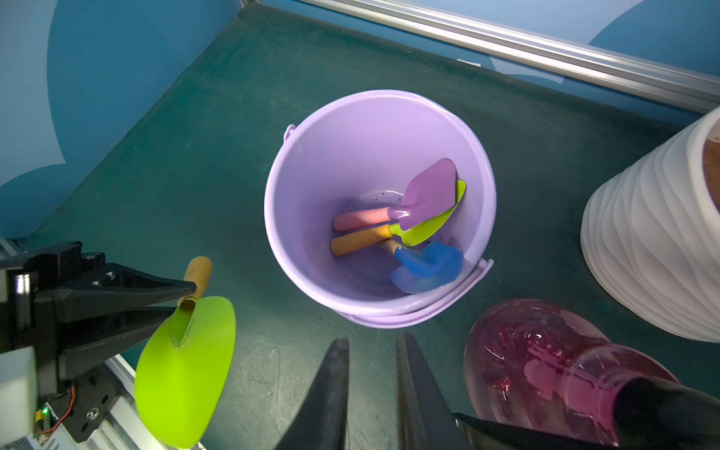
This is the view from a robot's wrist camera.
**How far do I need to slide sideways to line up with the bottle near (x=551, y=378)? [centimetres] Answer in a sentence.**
The arm's lateral step to align the jaws with the bottle near (x=551, y=378) is 14.5 centimetres right.

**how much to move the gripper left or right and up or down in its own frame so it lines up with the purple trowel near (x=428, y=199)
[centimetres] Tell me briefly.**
Move 7.5 centimetres right and 2.8 centimetres down.

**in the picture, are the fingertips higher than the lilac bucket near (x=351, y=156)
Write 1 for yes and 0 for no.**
0.

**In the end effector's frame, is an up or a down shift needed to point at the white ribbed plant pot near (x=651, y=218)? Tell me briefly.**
The gripper should go down.

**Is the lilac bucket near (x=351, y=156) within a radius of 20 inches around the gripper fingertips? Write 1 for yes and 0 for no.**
1

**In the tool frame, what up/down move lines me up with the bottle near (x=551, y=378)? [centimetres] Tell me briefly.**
It's 10.6 centimetres down in the gripper's frame.

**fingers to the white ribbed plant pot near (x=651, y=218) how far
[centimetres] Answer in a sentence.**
The Euclidean distance from the gripper fingertips to the white ribbed plant pot near (x=651, y=218) is 31.6 centimetres.

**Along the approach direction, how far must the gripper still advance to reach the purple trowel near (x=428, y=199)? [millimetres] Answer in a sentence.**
The forward distance from the fingertips along the gripper's axis to the purple trowel near (x=428, y=199) is 199 millimetres.

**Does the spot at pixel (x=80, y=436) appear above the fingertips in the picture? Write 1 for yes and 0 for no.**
0.

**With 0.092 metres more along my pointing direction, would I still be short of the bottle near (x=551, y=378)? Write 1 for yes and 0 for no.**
0

